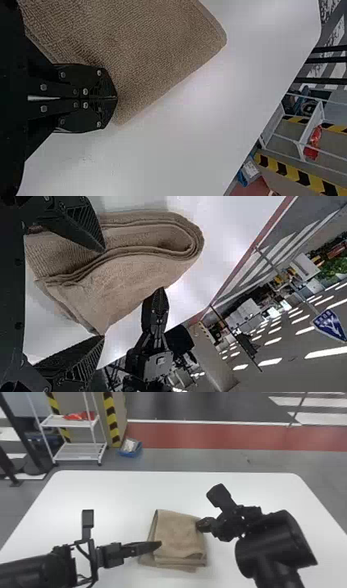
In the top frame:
(1) Please compare point column 227, row 117 and the towel @ column 163, row 45 and say which is nearer to the camera.
Solution: The towel @ column 163, row 45
(2) Estimate the distance between the camera and point column 140, row 133. [centimetres]
Solution: 25 centimeters
(3) dist the towel @ column 163, row 45 to point column 227, row 117 in centimetres?
Solution: 21 centimeters
